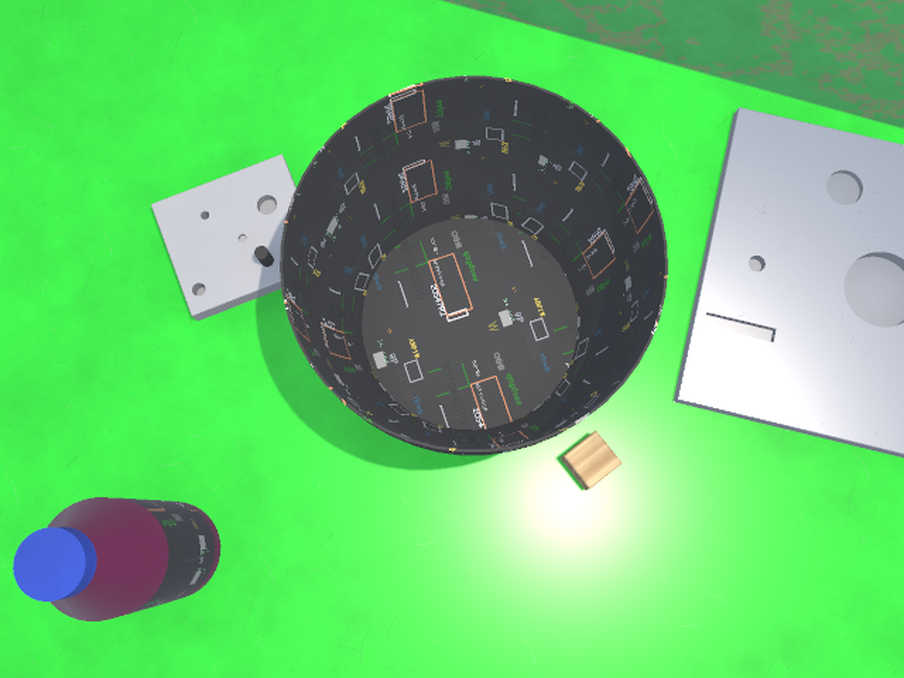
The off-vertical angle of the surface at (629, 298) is 7 degrees.
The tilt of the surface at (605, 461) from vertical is 90 degrees.
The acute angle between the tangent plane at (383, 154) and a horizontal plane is 85 degrees.
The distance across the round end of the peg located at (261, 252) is 0.8 centimeters.
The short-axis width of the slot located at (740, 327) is 0.9 centimeters.
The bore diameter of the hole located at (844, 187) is 2.2 centimeters.
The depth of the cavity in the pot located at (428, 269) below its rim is 15.2 centimeters.
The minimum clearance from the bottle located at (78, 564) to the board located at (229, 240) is 11.0 centimeters.
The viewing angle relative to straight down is 10 degrees.
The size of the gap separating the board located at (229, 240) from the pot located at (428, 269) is 2.3 centimeters.
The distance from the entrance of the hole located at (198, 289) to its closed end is 1.1 centimeters.
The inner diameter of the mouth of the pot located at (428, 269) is 17.5 centimeters.
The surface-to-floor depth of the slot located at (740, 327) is 0.7 centimeters.
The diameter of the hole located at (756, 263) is 1.0 centimeters.
